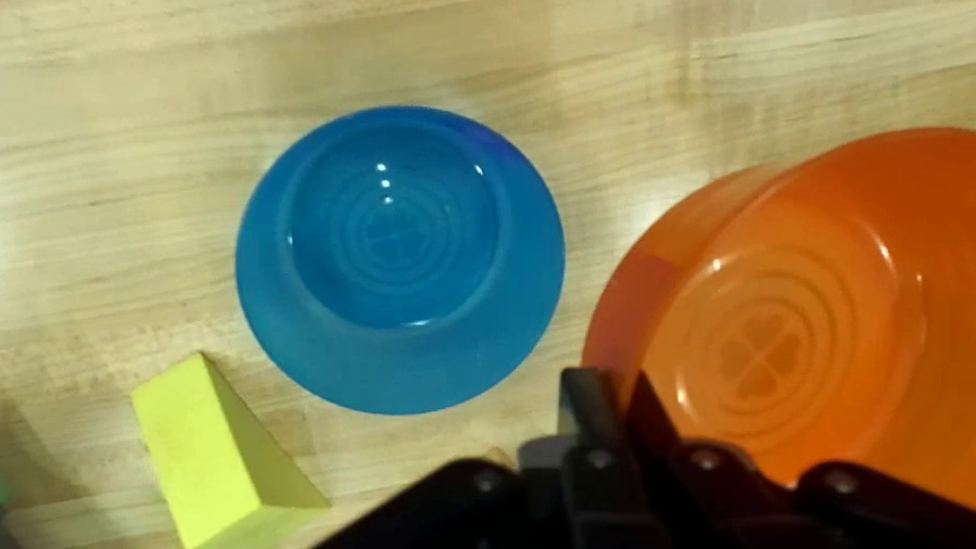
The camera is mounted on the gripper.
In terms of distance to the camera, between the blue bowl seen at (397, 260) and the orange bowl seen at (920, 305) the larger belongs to the blue bowl.
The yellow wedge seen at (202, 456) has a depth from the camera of 32.8 cm.
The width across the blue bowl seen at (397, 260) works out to 12.0 cm.
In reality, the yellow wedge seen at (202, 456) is 5.1 cm wide.
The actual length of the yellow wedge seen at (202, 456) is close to 9.3 cm.
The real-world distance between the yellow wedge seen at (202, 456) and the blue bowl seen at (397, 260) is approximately 11.4 cm.
